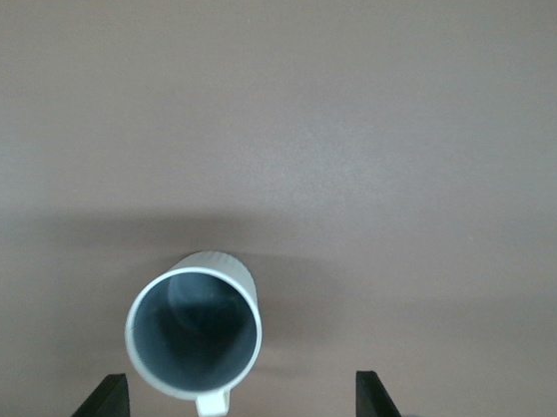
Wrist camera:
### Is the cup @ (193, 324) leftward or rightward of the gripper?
Left.

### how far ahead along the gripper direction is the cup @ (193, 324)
159 mm.

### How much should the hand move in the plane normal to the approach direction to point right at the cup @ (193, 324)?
Left: 51 mm / down: 31 mm.

